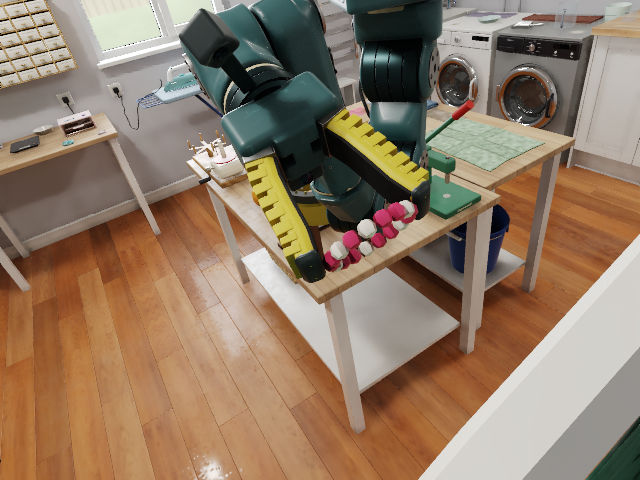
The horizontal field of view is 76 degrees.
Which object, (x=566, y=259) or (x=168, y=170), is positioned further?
(x=168, y=170)

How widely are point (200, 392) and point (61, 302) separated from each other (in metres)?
1.322

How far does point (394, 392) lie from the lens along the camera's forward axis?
173.3 cm

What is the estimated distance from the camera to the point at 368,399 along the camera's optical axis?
172.6 centimetres

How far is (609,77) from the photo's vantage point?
2443mm

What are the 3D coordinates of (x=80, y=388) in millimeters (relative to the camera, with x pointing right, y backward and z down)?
(-1169, -2017, 725)

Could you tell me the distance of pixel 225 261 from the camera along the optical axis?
266.4cm

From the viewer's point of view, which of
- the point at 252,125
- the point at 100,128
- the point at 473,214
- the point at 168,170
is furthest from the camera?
the point at 168,170

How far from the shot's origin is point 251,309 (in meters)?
2.270

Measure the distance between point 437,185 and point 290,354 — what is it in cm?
107.2

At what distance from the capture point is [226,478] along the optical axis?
61.36 inches

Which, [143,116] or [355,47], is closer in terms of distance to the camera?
[143,116]

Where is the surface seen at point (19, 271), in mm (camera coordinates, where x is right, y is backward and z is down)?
(-2154, -2962, 226)

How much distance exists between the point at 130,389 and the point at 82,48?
2.279m

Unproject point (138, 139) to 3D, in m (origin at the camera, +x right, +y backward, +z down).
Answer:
(-1.417, -3.227, -0.785)

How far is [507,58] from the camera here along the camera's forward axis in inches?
113.86

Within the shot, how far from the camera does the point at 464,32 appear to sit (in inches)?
122.13

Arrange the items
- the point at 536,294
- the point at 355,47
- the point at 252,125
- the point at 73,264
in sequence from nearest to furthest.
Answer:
1. the point at 252,125
2. the point at 536,294
3. the point at 73,264
4. the point at 355,47

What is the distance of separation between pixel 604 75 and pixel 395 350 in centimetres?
213.8

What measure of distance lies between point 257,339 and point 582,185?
229.7cm

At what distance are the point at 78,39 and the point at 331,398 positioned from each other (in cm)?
279.5

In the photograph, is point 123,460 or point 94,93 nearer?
point 123,460

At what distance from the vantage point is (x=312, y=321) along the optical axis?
1883mm
